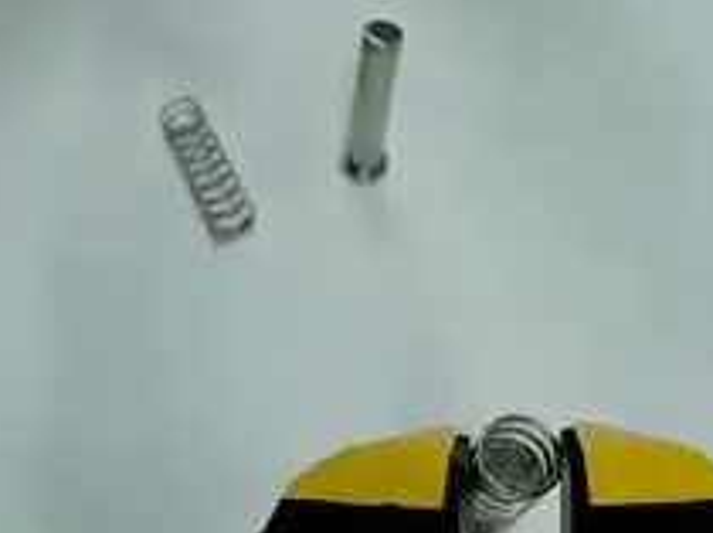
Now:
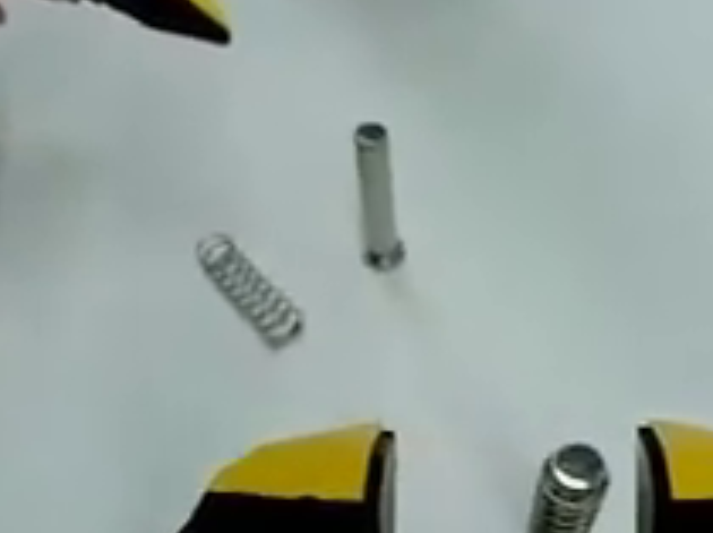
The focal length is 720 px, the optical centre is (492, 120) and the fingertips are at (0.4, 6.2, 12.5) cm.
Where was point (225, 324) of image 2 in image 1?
[174, 199]
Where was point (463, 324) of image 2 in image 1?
[430, 261]
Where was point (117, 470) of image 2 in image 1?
[27, 326]
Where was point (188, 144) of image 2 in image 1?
out of view
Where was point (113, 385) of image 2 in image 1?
[39, 238]
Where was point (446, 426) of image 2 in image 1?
[388, 359]
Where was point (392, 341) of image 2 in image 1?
[349, 256]
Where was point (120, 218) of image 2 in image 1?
[94, 54]
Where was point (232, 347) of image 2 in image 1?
[175, 227]
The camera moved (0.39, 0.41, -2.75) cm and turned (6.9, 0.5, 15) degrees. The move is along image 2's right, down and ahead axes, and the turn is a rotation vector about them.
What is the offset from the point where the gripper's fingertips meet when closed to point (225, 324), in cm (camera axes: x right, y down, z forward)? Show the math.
Match in image 1: (174, 199)
Lens distortion: too large to triangulate
Estimated depth ~ 23.5 cm
Right of the camera ~ -9.5 cm
Down from the camera ~ 7.2 cm
Offset = (right, down, depth) - fingertips = (-9.5, 7.2, 23.5) - (0.4, 6.2, 12.5) = (-9.9, 1.0, 11.0) cm
Between the fingers? no
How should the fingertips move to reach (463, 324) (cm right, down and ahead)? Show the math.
Match in image 1: (430, 261)
Lens distortion: too large to triangulate
Estimated depth ~ 24.2 cm
Right of the camera ~ -1.0 cm
Down from the camera ~ 7.1 cm
Offset = (right, down, depth) - fingertips = (-1.0, 7.1, 24.2) - (0.4, 6.2, 12.5) = (-1.4, 0.9, 11.7) cm
Between the fingers? no
